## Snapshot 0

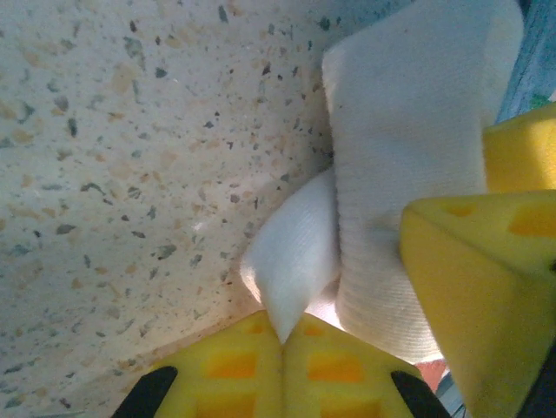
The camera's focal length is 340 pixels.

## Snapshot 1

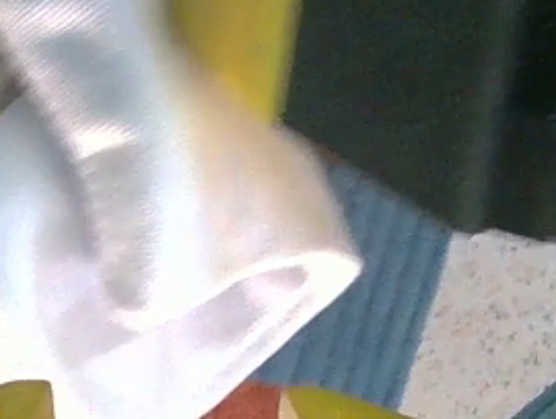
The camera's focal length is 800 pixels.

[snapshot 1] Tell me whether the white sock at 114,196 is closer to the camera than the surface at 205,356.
yes
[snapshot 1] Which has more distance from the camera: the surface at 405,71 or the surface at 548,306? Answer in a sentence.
The surface at 548,306 is deeper.
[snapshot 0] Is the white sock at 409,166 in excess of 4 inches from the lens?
no
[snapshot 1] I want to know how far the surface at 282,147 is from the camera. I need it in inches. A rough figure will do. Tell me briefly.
6 inches or so.
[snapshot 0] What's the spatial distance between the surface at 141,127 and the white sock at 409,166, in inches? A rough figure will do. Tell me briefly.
Roughly 2 inches in a straight line.
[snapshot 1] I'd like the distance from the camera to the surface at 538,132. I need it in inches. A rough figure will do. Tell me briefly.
Approximately 5 inches.
